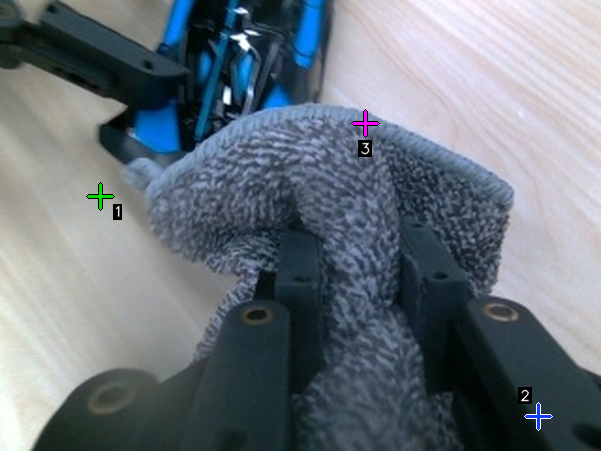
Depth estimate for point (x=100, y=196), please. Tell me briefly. Seen from the camera, point (x=100, y=196) lies at a depth of 16.2 cm.
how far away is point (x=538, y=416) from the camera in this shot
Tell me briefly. Point (x=538, y=416) is at a depth of 4.7 cm.
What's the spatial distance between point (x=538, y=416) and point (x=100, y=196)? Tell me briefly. The distance from point (x=538, y=416) to point (x=100, y=196) is 16.1 cm.
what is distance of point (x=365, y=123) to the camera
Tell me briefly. The camera is separated from point (x=365, y=123) by 9.1 cm.
